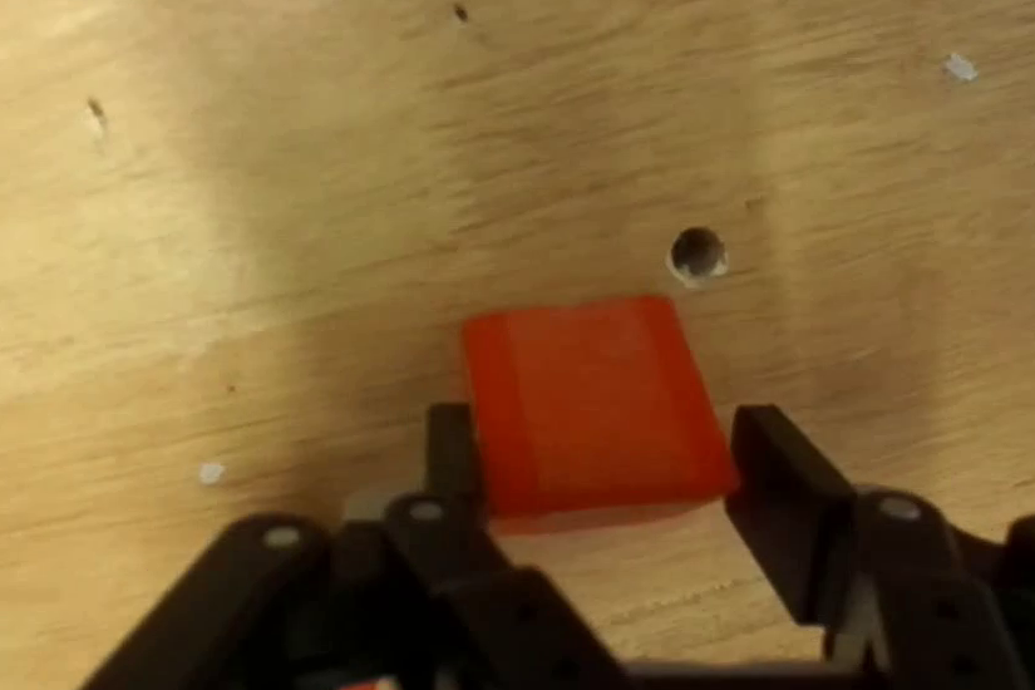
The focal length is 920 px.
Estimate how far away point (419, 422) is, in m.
0.18
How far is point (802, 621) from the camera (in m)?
0.14
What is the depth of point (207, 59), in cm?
15.9
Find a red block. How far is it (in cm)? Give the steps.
Pixel: (594, 413)
Endpoints: (476, 422), (707, 394)
Size in pixels = √((707 - 476)² + (422 - 394)²) = 233 px
Real size ≈ 3.9 cm
Depth = focal length × real size / size in pixels = 920 × 3.9 / 233 = 15.4 cm
